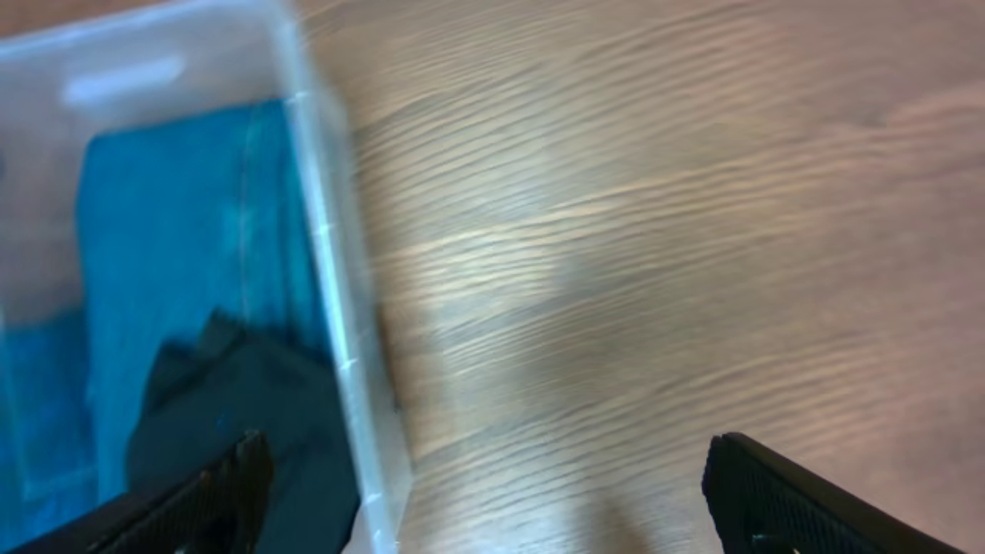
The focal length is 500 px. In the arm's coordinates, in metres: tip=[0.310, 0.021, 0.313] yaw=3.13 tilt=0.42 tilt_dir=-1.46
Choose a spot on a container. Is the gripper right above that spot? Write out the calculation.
Container: pixel (173, 60)
Where the gripper would land: (510, 311)
Error right in the picture ~ -0.227 m
Error up in the picture ~ 0.174 m
Picture right, in the arm's axes = (cos(yaw), sin(yaw)) = (cos(3.13), sin(3.13)) = (-1.000, 0.012)
Picture up, in the arm's axes = (-sin(yaw), cos(yaw)) = (-0.012, -1.000)
Move = error right * picture right + error up * picture up = -0.227 * (-1.000, 0.012) + 0.174 * (-0.012, -1.000) = (0.225, -0.177) m
New position = tip + move = (0.310, 0.021) + (0.225, -0.177) = (0.535, -0.156) m
Length of the move = sqrt(0.225**2 + (-0.177)**2) = 0.286 m
Lined up (within 0.02 m)? 0.286 >= 0.02, so no
